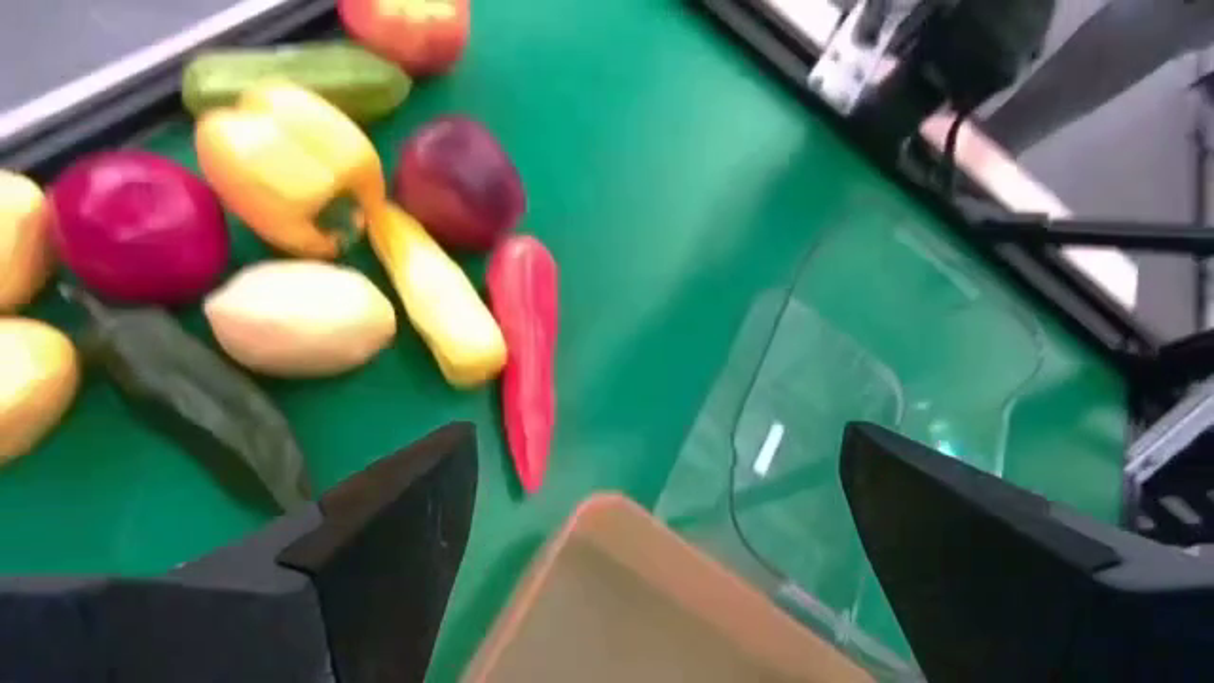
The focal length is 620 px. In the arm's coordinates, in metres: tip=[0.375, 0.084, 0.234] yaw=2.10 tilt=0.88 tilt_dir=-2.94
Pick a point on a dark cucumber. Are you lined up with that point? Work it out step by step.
Dark cucumber: at (190, 387)
Where the gripper would land if lowered straight down: (461, 588)
Gap right in the image ≈ -0.134 m
Gap up in the image ≈ 0.075 m
Image right, in the arm's axes = (cos(yaw), sin(yaw)) = (cos(2.10), sin(2.10)) = (-0.505, 0.863)
Image up, in the arm's axes = (-sin(yaw), cos(yaw)) = (-0.863, -0.505)
Move = gap right × image right + gap up × image up = -0.134 × (-0.505, 0.863) + 0.075 × (-0.863, -0.505) = (0.003, -0.154) m
Goal = tip + move = (0.375, 0.084) + (0.003, -0.154) = (0.378, -0.070) m
Distance to move = √(0.003² + (-0.154)²) = 0.154 m
Lined up (within 0.02 m)? 0.154 ≥ 0.02, so no
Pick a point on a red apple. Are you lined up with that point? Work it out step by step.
Red apple: at (139, 217)
Where the gripper would land if lowered straight down: (461, 588)
Gap right in the image ≈ -0.166 m
Gap up in the image ≈ 0.141 m
Image right, in the arm's axes = (cos(yaw), sin(yaw)) = (cos(2.10), sin(2.10)) = (-0.505, 0.863)
Image up, in the arm's axes = (-sin(yaw), cos(yaw)) = (-0.863, -0.505)
Move = gap right × image right + gap up × image up = -0.166 × (-0.505, 0.863) + 0.141 × (-0.863, -0.505) = (-0.038, -0.214) m
Goal = tip + move = (0.375, 0.084) + (-0.038, -0.214) = (0.337, -0.130) m
Distance to move = √((-0.038)² + (-0.214)²) = 0.217 m
Lined up (within 0.02 m)? 0.217 ≥ 0.02, so no
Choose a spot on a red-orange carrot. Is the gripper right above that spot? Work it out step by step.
Red-orange carrot: at (528, 351)
Where the gripper would land if lowered straight down: (461, 588)
Gap right in the image ≈ 0.020 m
Gap up in the image ≈ 0.123 m
Image right, in the arm's axes = (cos(yaw), sin(yaw)) = (cos(2.10), sin(2.10)) = (-0.505, 0.863)
Image up, in the arm's axes = (-sin(yaw), cos(yaw)) = (-0.863, -0.505)
Move = gap right × image right + gap up × image up = 0.020 × (-0.505, 0.863) + 0.123 × (-0.863, -0.505) = (-0.116, -0.045) m
Goal = tip + move = (0.375, 0.084) + (-0.116, -0.045) = (0.259, 0.039) m
Distance to move = √((-0.116)² + (-0.045)²) = 0.124 m
Lined up (within 0.02 m)? 0.124 ≥ 0.02, so no
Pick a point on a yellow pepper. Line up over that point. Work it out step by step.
Yellow pepper: at (285, 162)
Where the gripper would land if lowered straight down: (461, 588)
Gap right in the image ≈ -0.114 m
Gap up in the image ≈ 0.179 m
Image right, in the arm's axes = (cos(yaw), sin(yaw)) = (cos(2.10), sin(2.10)) = (-0.505, 0.863)
Image up, in the arm's axes = (-sin(yaw), cos(yaw)) = (-0.863, -0.505)
Move = gap right × image right + gap up × image up = -0.114 × (-0.505, 0.863) + 0.179 × (-0.863, -0.505) = (-0.097, -0.189) m
Goal = tip + move = (0.375, 0.084) + (-0.097, -0.189) = (0.278, -0.105) m
Distance to move = √((-0.097)² + (-0.189)²) = 0.212 m
Lined up to begin with (within 0.02 m)? 0.212 ≥ 0.02, so no
